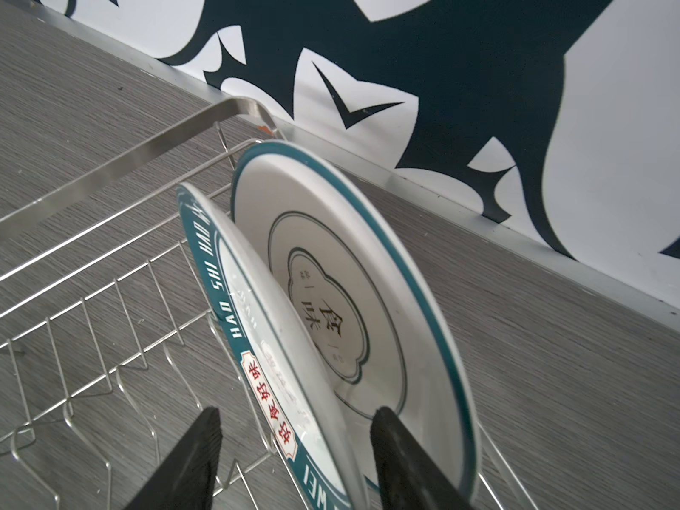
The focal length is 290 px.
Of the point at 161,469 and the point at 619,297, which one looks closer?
the point at 161,469

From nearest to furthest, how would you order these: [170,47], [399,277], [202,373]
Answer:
[399,277]
[202,373]
[170,47]

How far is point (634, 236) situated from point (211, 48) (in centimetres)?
41.6

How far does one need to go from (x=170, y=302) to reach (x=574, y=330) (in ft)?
1.175

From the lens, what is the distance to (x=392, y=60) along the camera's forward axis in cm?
22.6

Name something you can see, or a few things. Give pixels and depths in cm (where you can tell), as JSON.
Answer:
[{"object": "prongs", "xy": [88, 326], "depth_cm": 22.3}, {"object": "dish rack", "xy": [86, 185]}]

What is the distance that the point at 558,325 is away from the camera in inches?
11.08

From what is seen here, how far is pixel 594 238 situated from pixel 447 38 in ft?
0.701

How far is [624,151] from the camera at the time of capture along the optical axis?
221 millimetres

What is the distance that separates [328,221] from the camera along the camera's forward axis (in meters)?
0.101

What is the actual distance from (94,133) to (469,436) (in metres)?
0.386

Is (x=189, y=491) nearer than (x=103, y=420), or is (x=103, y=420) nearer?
(x=189, y=491)

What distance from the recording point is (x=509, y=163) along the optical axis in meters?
0.261

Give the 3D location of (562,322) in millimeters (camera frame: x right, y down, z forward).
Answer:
(193, 56, 283)

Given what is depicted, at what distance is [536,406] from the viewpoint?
261mm

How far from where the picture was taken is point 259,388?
0.210 m

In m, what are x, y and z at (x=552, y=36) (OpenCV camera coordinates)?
(0.118, -0.116, 0.183)

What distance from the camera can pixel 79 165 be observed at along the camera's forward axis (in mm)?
259
